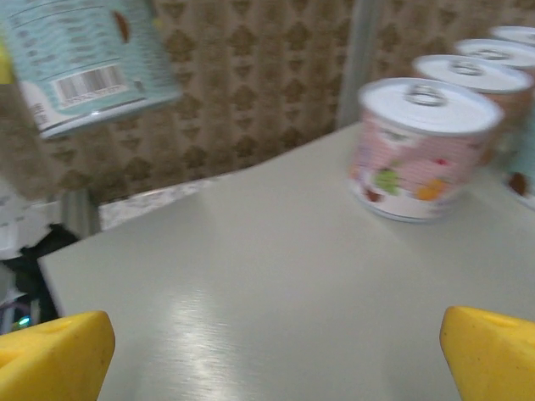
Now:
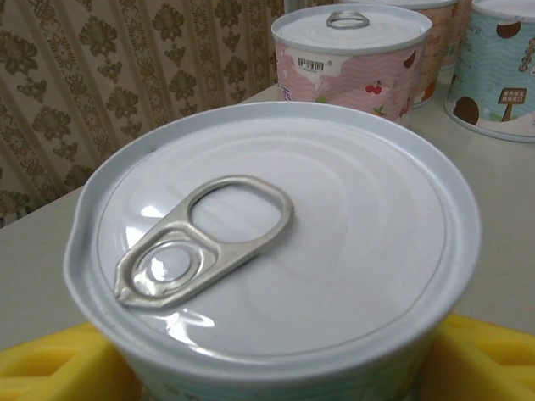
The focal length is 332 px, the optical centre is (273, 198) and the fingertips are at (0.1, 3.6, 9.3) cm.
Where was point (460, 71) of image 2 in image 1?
[520, 149]
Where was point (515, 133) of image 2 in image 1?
out of view
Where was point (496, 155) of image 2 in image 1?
out of view
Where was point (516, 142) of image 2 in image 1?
out of view
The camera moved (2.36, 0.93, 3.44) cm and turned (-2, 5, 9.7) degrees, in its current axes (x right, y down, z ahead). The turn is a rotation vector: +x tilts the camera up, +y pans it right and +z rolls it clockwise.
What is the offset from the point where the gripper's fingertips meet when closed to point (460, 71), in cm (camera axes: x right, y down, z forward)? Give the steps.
In image 1: (520, 149)
Lens distortion: small
Without the rotation = (520, 149) rotated by (2, -5, -9.7) degrees = (468, 104)
Parallax in y = 104 − 71 = 33 px
Pixels from centre = 104 − 198 = -94 px
Depth = (focal length × move down − pixels from centre × move ahead) / parallax = (332 × 0.93 − (-94) × 3.44) / 33 = (308.76 − (-323.36)) / 33 = 632.12 / 33 = 19.2 cm
Right of the camera ≈ 11.0 cm
Down from the camera ≈ -7.5 cm
Offset = (right, down, depth) − fingertips = (11.0, -7.5, 19.2) − (0.1, 3.6, 9.3) = (10.9, -11.1, 9.9) cm
If I closed now, would that point be between the fingertips? no
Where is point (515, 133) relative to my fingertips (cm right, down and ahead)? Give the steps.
In image 1: out of view, so can't triangulate
Depth ≈ 18.2 cm
Right of the camera = (x − centre x) × depth / focal length = (515 − 273) × 18.2 / 332 = 13.3 cm
Down from the camera = (y − centre y) × depth / focal length = (133 − 198) × 18.2 / 332 = -3.6 cm
Offset = (right, down, depth) − fingertips = (13.3, -3.6, 18.2) − (0.1, 3.6, 9.3) = (13.2, -7.2, 8.9) cm
If I closed now, would that point be between the fingertips? no
